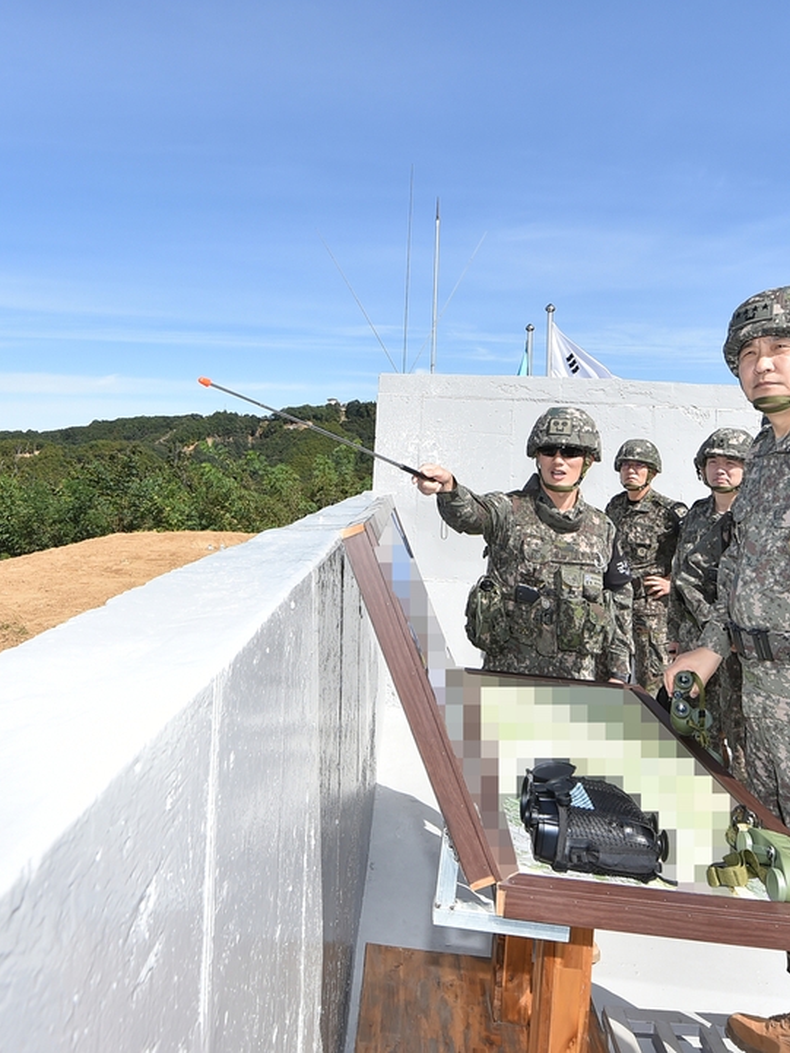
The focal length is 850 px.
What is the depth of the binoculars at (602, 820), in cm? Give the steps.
Edges: (517, 794), (661, 867)
Actual size ≈ 32.5 cm
Size in pixels = √((661 − 517)² + (867 − 794)²) = 161 px
Distance from the camera = focal length × actual size ÷ size in pixels = 850 × 32.5 ÷ 161 = 171.6 cm
